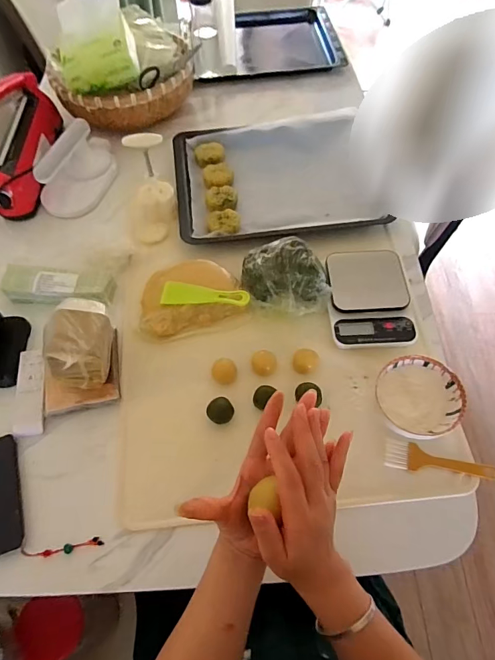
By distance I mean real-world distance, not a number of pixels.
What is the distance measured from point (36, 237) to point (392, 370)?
692 mm

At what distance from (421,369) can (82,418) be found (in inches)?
19.49

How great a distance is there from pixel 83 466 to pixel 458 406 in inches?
20.43

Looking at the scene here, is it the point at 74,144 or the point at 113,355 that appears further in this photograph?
the point at 74,144

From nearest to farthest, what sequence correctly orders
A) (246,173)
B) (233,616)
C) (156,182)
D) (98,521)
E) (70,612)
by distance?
(233,616)
(98,521)
(70,612)
(156,182)
(246,173)

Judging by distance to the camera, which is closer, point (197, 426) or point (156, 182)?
point (197, 426)

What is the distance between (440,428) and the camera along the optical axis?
51.2 cm

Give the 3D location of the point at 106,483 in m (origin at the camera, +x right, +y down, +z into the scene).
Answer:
(-0.194, 0.213, 0.510)

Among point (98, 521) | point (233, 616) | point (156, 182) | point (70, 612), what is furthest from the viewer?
point (156, 182)

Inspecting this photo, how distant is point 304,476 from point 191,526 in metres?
0.23

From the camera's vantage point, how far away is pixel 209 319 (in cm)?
63.7

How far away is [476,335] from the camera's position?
148.7 cm

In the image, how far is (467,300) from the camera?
1.56m

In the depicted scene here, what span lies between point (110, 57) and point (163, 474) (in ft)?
2.51

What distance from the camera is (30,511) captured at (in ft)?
1.59

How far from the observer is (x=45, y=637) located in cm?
51.0

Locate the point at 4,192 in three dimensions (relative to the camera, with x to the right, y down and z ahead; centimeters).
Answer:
(-44.4, -24.3, 75.5)

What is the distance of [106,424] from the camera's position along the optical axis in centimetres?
55.5

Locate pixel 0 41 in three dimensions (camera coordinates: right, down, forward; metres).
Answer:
(-0.707, -0.808, 1.245)

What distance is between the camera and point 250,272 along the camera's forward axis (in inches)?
25.24

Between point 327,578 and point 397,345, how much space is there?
39.0 centimetres

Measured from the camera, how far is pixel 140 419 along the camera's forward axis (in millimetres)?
558

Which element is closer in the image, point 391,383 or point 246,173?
point 391,383
